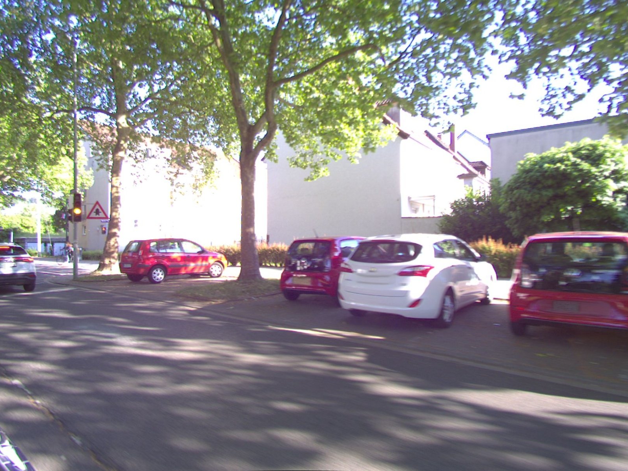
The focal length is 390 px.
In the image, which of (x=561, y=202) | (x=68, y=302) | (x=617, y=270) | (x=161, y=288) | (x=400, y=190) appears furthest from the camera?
(x=400, y=190)

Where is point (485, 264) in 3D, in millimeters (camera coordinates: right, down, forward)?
(3516, 583, 8180)

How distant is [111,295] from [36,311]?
2323 mm

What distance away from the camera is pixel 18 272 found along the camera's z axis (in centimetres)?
1098

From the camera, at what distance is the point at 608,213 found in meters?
12.9

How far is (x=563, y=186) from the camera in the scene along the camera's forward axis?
44.9ft

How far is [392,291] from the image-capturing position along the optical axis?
5888mm

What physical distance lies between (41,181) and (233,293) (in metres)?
29.5

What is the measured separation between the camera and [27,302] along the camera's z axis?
9553 millimetres

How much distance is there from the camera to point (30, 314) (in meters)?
7.98

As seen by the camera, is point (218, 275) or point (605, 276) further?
point (218, 275)

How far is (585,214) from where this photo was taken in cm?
1329

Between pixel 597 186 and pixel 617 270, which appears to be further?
pixel 597 186

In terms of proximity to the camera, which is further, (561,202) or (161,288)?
(561,202)

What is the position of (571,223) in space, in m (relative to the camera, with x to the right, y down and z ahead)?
(8.85, -0.40, 13.80)

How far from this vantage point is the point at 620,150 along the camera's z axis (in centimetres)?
1283

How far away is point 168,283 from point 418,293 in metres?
9.91

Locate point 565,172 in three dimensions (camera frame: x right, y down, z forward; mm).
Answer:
(8317, -2026, 13275)

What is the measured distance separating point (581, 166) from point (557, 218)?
2.04m

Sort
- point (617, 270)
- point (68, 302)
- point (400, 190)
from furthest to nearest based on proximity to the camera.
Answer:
point (400, 190), point (68, 302), point (617, 270)

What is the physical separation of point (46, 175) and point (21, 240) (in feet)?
128

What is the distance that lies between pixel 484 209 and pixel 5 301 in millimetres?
17391

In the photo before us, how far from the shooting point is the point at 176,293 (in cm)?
1073
